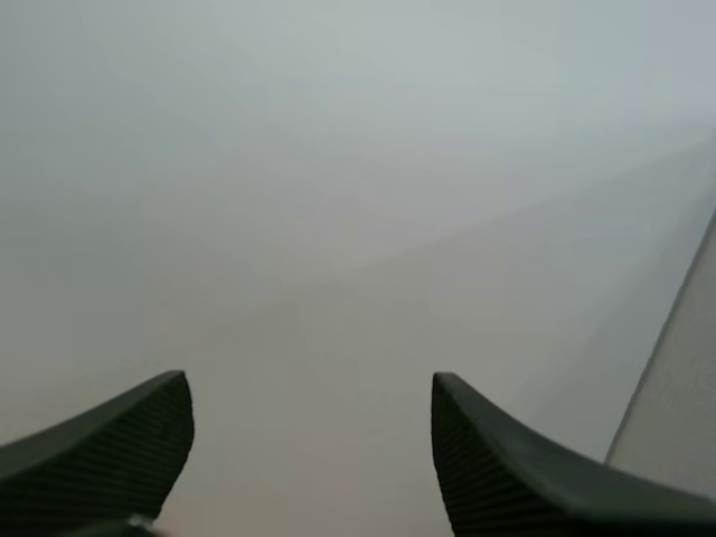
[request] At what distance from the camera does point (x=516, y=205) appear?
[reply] 451 millimetres
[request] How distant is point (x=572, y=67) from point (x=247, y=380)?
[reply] 461 millimetres
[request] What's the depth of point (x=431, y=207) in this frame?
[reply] 444 millimetres
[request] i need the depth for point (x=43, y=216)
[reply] 416 millimetres
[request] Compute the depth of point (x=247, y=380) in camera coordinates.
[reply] 464 millimetres
